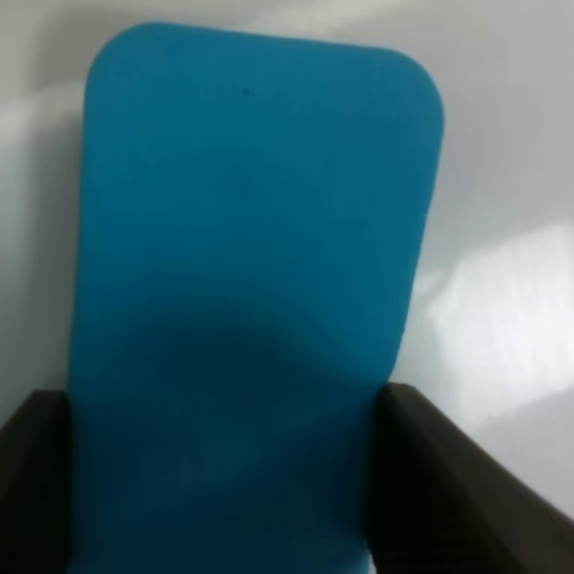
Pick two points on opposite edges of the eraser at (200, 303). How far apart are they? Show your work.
True size ≈ 4.6 cm
Opposite edges: (76, 296), (404, 317)
Apparent size = sqrt((404 - 76)^2 + (317 - 296)^2) = 329 px
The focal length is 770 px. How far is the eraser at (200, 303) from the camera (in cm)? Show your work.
Depth = focal length * true size / apparent size = 770 * 4.6 / 329 = 10.8 cm
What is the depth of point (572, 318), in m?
0.133
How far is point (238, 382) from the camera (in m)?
0.109
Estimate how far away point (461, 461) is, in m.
0.095
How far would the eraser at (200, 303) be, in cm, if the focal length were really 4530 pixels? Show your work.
Depth = focal length * true size / apparent size = 4530 * 4.6 / 329 = 63.3 cm
